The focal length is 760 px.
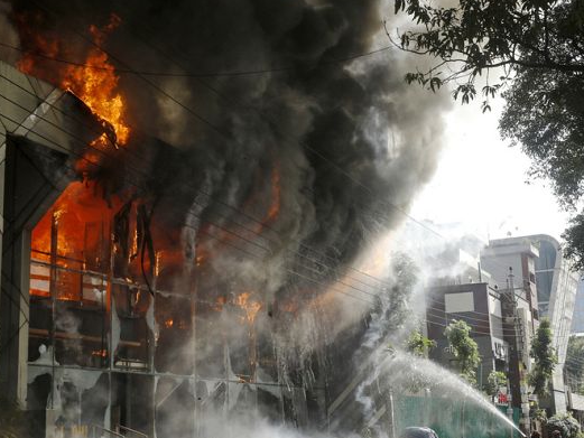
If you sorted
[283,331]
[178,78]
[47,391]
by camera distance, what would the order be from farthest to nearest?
[283,331], [178,78], [47,391]

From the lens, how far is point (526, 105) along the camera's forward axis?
16597 mm

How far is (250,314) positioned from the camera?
88.8 ft

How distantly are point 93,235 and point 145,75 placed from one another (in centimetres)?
477

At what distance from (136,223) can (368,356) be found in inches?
532

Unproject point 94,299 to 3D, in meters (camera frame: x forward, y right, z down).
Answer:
(20.68, -5.40, 2.21)

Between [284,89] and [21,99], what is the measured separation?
9255 millimetres

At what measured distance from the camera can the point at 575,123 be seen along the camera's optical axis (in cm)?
1360

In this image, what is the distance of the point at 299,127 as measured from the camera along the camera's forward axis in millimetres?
24880

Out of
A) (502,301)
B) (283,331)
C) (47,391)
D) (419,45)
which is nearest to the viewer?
(419,45)

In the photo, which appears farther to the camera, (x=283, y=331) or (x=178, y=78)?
(x=283, y=331)

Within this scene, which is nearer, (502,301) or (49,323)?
(49,323)

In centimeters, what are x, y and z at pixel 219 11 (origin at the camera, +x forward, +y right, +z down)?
(2154, -205, -582)

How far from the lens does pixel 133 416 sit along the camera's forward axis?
840 inches

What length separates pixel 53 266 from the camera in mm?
19223

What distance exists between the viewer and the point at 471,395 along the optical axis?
43.4 m

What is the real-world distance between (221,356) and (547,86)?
1405cm

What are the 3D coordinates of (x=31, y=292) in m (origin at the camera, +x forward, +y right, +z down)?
(18.79, -6.48, 1.84)

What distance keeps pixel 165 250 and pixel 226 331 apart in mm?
3727

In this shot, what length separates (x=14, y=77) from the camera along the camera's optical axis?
16.8m

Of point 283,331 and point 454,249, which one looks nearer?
point 283,331

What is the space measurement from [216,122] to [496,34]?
45.9 ft

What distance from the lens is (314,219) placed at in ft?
89.0
